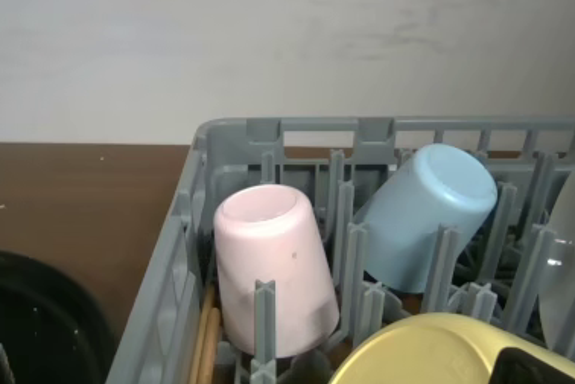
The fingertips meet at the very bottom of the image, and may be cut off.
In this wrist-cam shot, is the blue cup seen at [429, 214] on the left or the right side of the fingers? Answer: Right
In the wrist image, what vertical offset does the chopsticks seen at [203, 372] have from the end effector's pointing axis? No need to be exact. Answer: 143 mm down
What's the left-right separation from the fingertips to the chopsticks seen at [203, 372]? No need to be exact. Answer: 24 mm to the left
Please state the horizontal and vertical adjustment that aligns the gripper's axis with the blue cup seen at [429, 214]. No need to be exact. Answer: 113 mm to the right, then 68 mm down
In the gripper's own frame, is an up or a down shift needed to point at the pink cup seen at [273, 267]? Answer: Down
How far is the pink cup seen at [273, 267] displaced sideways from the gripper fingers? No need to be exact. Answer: 15 mm to the right
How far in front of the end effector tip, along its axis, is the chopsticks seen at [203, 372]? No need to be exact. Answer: Around 144 mm
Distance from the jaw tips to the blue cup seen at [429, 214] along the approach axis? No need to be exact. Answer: Around 198 mm
